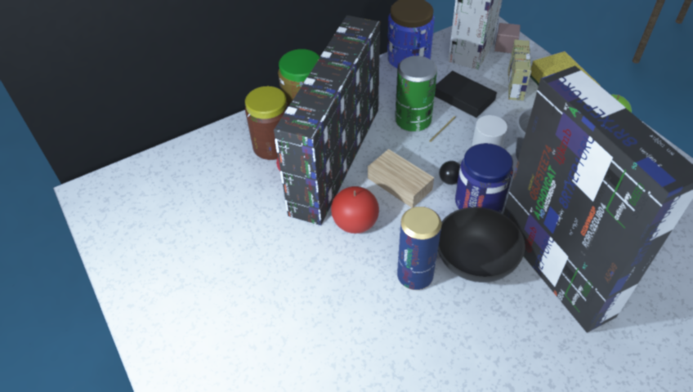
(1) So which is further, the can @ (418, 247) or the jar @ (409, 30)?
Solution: The jar
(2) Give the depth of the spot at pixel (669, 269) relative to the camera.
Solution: 894 mm
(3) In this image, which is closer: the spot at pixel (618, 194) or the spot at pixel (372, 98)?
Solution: The spot at pixel (618, 194)
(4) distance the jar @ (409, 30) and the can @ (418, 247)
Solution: 493 mm
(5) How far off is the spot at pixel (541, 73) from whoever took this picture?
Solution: 1137 mm
